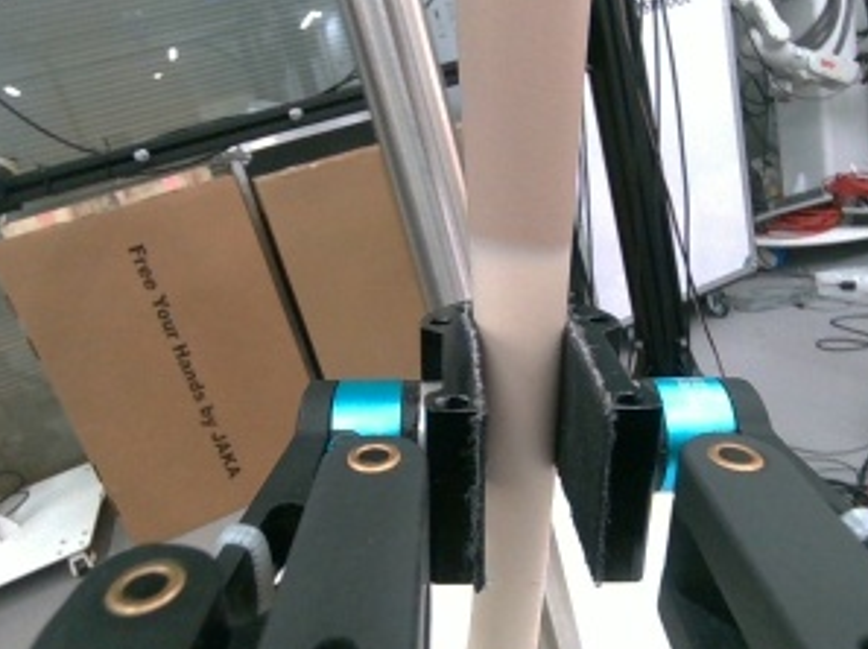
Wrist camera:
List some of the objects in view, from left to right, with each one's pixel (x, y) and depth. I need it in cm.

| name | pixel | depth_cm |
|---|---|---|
| brown cardboard box | [334, 223] | 182.6 |
| red cable | [811, 220] | 257.0 |

